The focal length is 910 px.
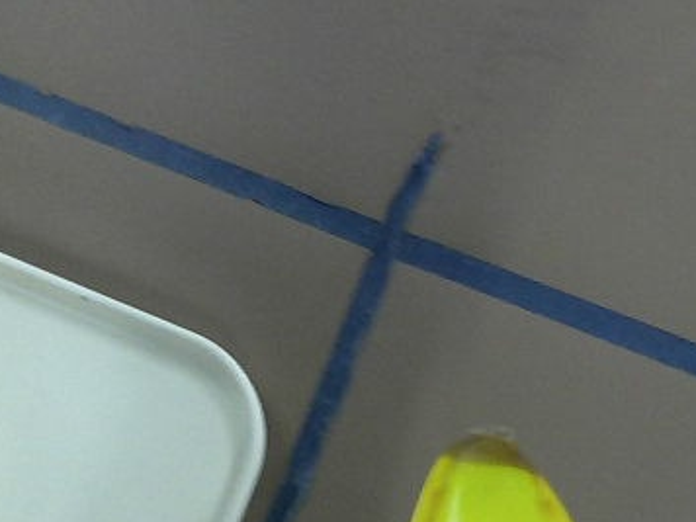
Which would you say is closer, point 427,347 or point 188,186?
point 427,347

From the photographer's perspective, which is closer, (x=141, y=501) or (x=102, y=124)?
(x=141, y=501)

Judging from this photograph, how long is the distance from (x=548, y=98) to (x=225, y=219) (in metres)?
0.12

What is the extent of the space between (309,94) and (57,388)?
131mm

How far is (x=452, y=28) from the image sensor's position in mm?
314

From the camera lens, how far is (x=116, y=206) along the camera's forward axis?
1.063 feet

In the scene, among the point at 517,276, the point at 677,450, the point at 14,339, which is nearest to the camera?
the point at 677,450

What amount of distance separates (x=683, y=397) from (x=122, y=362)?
0.18 metres

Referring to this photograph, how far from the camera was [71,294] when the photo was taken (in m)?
0.31

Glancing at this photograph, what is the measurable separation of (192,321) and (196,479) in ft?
0.17

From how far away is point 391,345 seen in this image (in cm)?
29.7

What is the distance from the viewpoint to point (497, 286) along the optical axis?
0.964 ft

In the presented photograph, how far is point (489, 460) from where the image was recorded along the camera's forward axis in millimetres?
152

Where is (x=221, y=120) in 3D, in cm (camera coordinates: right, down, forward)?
(-4.3, -4.8, 32.3)

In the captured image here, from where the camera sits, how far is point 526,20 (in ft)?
1.02

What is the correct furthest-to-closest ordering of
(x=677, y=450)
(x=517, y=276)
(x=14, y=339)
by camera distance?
(x=14, y=339), (x=517, y=276), (x=677, y=450)

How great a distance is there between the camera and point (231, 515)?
11.28 inches

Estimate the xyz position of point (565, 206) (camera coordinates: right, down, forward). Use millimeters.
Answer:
(71, -18, 295)

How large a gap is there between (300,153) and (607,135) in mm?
103

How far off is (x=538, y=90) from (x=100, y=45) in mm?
155

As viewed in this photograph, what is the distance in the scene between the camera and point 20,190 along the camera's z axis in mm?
332

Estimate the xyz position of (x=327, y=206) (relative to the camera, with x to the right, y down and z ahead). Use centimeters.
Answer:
(-0.7, -1.8, 31.0)
